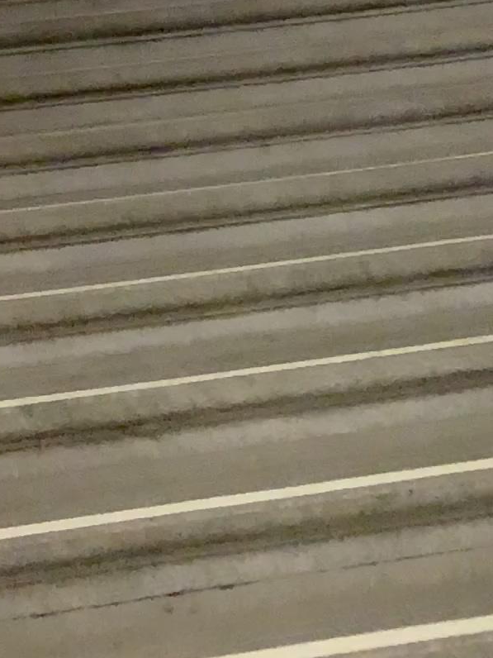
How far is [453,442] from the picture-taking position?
97.4 inches

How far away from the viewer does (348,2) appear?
13.2 feet

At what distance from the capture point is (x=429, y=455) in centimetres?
246

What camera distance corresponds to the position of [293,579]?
2243mm

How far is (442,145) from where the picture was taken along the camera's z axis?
133 inches
